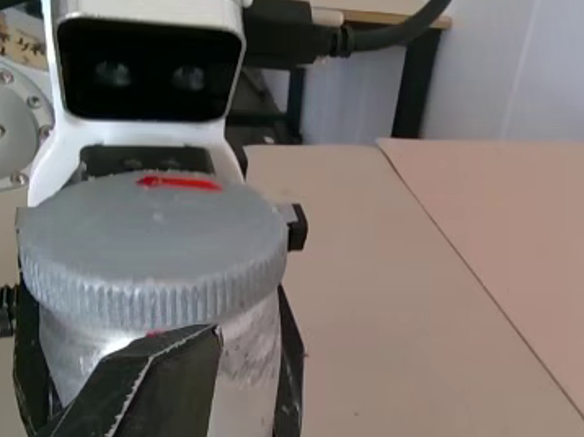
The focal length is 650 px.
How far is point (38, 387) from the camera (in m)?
0.136
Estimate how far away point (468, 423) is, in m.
0.375
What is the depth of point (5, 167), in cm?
22.1
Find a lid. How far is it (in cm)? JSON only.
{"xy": [141, 251], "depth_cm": 11.6}
